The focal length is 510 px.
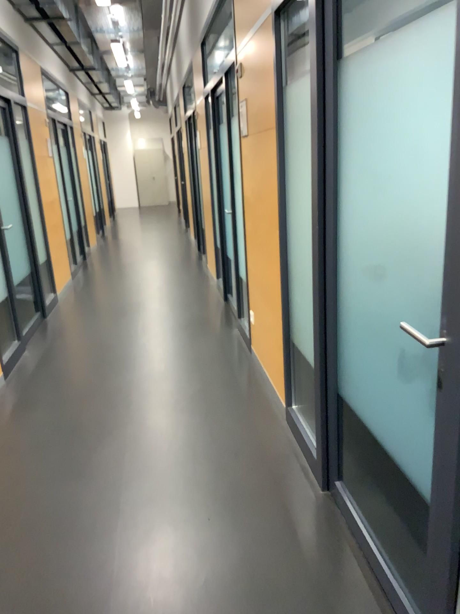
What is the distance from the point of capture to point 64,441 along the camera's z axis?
9.13 ft

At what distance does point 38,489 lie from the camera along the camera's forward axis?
2387 millimetres

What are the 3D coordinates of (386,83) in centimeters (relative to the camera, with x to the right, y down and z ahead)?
(43, -59, 140)

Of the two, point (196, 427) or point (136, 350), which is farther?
point (136, 350)

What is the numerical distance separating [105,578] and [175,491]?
516 millimetres

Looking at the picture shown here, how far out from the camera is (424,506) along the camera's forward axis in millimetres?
1812

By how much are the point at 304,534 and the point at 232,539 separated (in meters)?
0.28

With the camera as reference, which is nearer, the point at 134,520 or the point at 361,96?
the point at 361,96

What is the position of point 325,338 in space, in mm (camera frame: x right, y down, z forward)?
(405, 158, 2145)

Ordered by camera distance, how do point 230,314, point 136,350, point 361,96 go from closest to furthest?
1. point 361,96
2. point 136,350
3. point 230,314

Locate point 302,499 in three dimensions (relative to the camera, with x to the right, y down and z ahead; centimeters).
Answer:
(31, 86, 221)

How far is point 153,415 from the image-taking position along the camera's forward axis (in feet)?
9.89

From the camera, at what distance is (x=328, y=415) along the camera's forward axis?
89.6 inches

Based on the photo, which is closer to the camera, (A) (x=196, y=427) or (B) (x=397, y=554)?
(B) (x=397, y=554)

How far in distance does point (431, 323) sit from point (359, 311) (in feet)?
1.72

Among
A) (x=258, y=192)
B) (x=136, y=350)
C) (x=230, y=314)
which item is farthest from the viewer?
(x=230, y=314)

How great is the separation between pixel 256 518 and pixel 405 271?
4.17 ft

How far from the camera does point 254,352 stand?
3.51m

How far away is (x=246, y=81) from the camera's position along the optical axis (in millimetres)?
3193

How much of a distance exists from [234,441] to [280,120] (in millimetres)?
1639

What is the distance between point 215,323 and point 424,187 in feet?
11.2

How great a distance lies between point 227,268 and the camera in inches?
176

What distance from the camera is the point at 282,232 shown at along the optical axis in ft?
9.12
